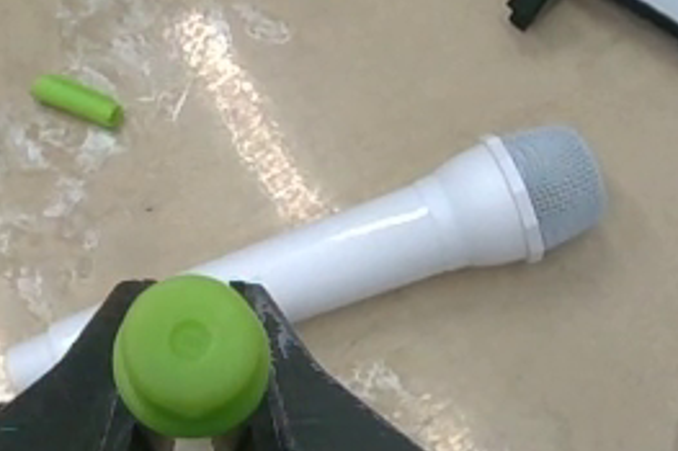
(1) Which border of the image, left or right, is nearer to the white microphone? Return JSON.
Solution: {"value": "right"}
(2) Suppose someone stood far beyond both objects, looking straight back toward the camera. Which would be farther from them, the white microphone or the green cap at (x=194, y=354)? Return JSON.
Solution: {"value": "the green cap"}
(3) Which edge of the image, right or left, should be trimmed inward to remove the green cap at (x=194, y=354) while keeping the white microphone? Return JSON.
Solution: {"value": "left"}
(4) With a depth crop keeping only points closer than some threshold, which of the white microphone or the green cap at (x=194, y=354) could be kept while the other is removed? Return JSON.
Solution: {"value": "the green cap"}
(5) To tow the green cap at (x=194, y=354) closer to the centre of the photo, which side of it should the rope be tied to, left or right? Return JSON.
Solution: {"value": "right"}
